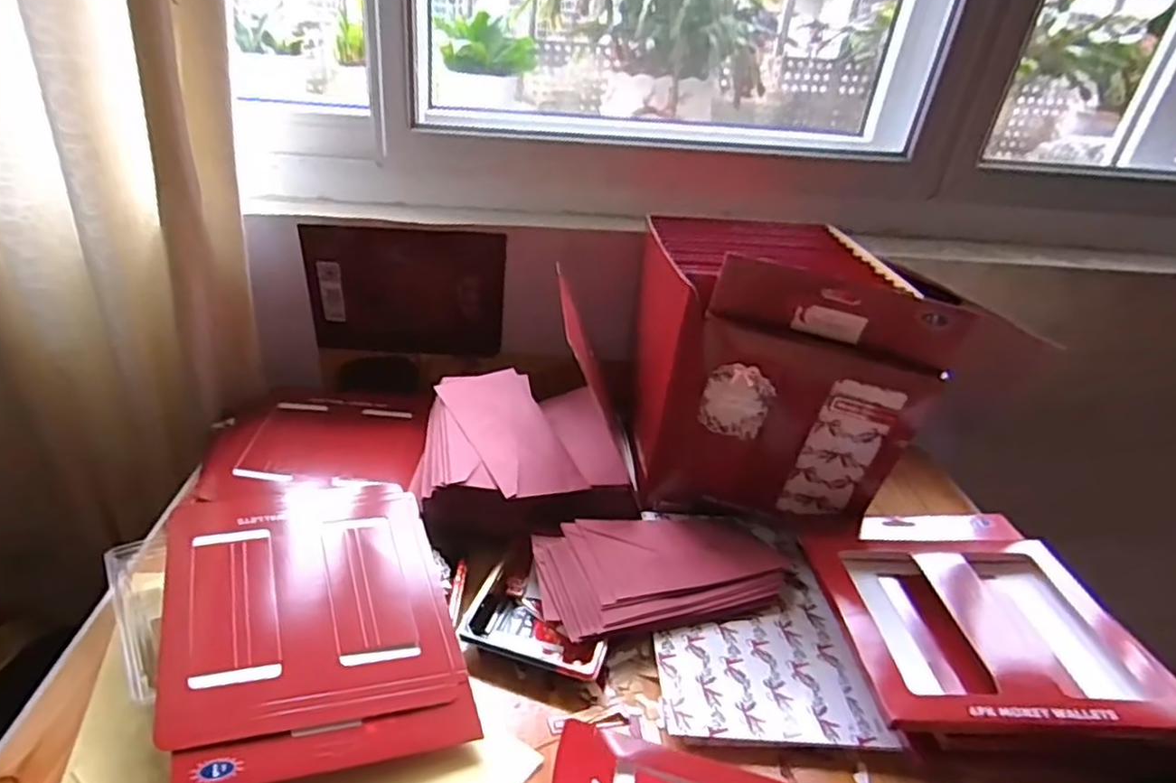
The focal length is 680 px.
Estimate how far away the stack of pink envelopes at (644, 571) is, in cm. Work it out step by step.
Edges: (541, 602), (787, 561)
Real span ≈ 21.8 cm
Span in the image = sqrt((787 - 541)^2 + (602 - 561)^2) = 249 px
Distance = focal length * real span / span in the image = 680 * 21.8 / 249 = 59.5 cm
